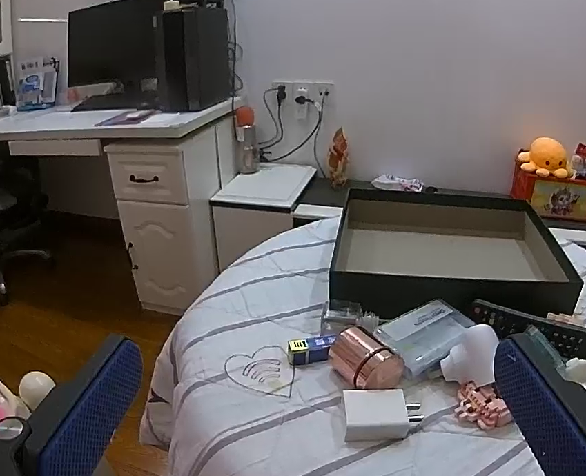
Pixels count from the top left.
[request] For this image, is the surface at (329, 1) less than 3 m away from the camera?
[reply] Yes.
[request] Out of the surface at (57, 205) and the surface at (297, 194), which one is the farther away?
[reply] The surface at (57, 205).
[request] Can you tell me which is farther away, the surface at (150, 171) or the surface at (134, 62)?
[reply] The surface at (134, 62).
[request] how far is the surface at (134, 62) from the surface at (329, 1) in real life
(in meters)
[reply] ~0.82 m.
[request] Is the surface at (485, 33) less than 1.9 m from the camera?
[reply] Yes.
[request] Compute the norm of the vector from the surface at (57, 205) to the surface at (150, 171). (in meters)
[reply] ~1.33 m.
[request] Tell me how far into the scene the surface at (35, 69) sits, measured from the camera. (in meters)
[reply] ~1.86 m.
